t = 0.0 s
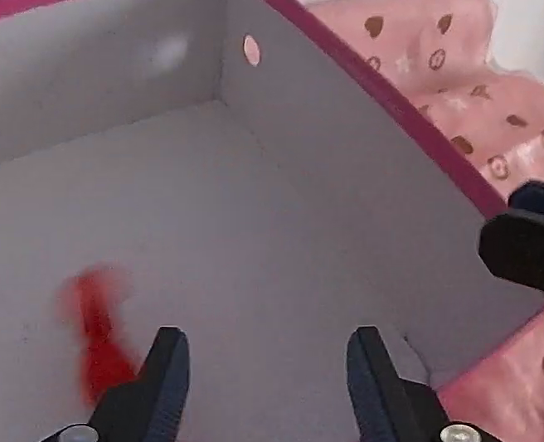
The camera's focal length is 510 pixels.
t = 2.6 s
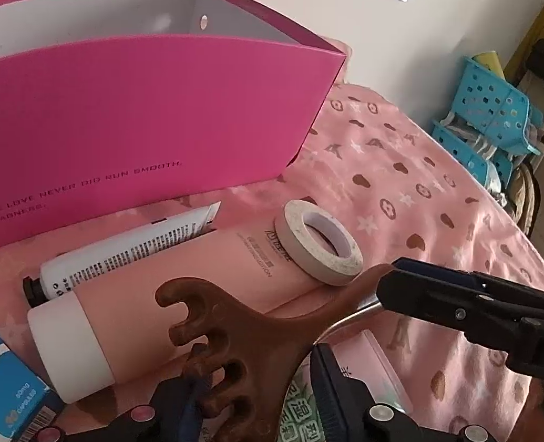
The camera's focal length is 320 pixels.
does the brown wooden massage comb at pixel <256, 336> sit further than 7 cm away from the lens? yes
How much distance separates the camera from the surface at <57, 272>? I'd estimate 11.8 cm.
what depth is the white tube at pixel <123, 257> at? Depth: 13.3 cm.
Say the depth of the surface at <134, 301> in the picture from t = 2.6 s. I'd estimate 11.4 cm.
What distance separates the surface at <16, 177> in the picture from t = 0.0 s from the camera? 27.1 cm or so.
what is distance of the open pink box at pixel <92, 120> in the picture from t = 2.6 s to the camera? Around 12.5 cm.
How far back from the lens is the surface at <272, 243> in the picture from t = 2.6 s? Close to 17.2 cm.
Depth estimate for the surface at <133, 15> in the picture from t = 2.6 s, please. It's 27.7 cm away.
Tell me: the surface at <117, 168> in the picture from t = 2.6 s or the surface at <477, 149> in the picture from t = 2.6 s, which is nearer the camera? The surface at <117, 168> in the picture from t = 2.6 s is nearer the lens.
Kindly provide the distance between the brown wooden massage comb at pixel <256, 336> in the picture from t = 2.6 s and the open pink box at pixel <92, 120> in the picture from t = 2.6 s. roughly 11.6 cm
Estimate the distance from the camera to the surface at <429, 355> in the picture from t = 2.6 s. It's about 16.5 cm away.
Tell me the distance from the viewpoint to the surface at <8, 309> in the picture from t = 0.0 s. I'd say 22.1 cm.
